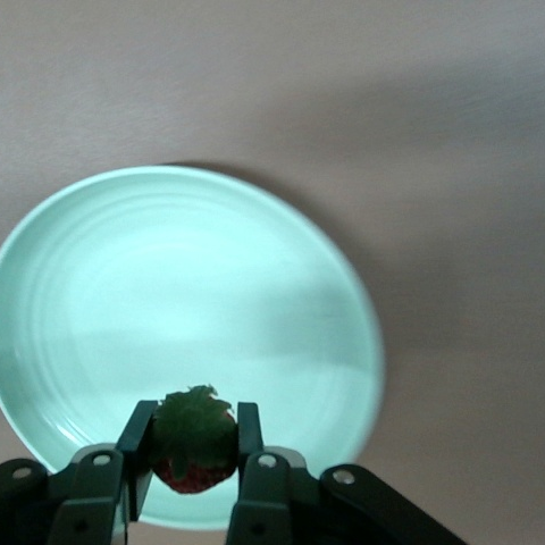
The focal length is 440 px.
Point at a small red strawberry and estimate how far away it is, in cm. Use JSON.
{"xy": [193, 453], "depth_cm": 13.5}
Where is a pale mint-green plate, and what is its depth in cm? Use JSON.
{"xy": [148, 283], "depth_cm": 22.7}
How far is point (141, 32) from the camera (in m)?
0.193
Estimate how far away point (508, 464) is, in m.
0.235
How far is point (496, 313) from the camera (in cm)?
21.1
